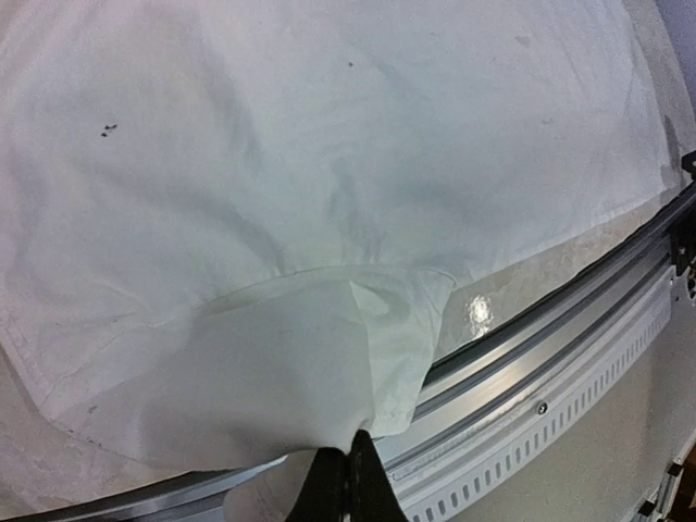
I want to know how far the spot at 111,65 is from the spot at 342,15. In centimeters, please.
Estimated: 13.2cm.

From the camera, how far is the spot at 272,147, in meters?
Close to 0.179m.

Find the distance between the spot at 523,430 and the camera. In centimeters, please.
The spot at 523,430 sits about 24.8cm away.

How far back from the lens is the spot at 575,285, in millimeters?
Its depth is about 263mm.

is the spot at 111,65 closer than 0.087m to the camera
no

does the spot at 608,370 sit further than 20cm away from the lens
yes

